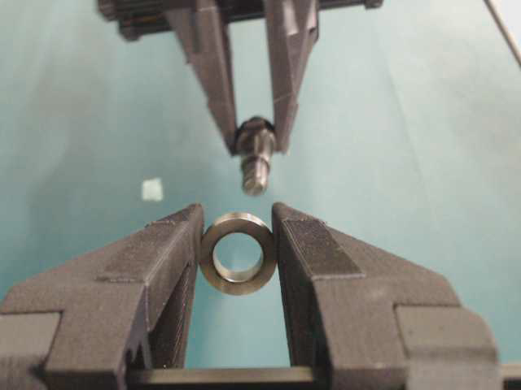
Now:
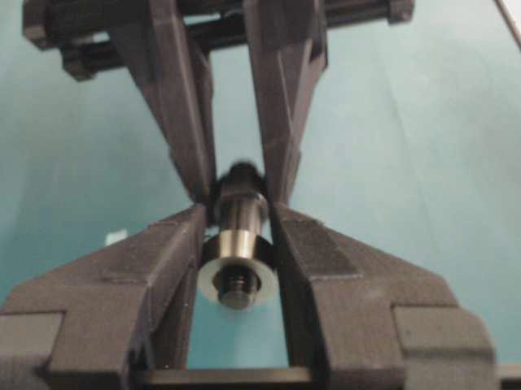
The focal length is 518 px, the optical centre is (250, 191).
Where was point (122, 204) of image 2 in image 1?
[155, 156]
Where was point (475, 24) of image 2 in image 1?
[464, 18]
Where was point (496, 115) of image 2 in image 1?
[480, 94]
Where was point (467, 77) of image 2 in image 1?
[456, 62]
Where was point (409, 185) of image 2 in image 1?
[402, 149]
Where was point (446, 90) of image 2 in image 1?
[437, 72]
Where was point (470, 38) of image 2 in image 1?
[459, 29]
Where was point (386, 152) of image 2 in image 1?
[382, 121]
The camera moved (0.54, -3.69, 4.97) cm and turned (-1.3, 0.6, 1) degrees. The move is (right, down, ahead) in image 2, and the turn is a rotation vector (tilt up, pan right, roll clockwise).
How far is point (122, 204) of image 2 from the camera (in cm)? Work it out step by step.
Match in image 1: (155, 156)
Lens distortion: small
Corrected for the turn = (155, 156) rotated by (1.3, -0.6, -1) degrees = (149, 146)
Disparity in y = 146 - 204 = -58 px
Pixels from centre = 146 - 191 = -45 px
Depth = (focal length × move down - pixels from centre × move ahead) / disparity = (518 × (-3.69) - (-45) × 4.97) / (-58) = (-1911.42 - (-223.65)) / (-58) = -1687.77 / (-58) = 29.1 cm
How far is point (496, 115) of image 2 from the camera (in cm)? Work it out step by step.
Match in image 1: (480, 94)
Lens distortion: small
Corrected for the turn = (480, 94) rotated by (1.3, -0.6, -1) degrees = (473, 78)
Disparity in y = 78 - 115 = -37 px
Pixels from centre = 78 - 191 = -113 px
Depth = (focal length × move down - pixels from centre × move ahead) / disparity = (518 × (-3.69) - (-113) × 4.97) / (-37) = (-1911.42 - (-561.61)) / (-37) = -1349.81 / (-37) = 36.5 cm
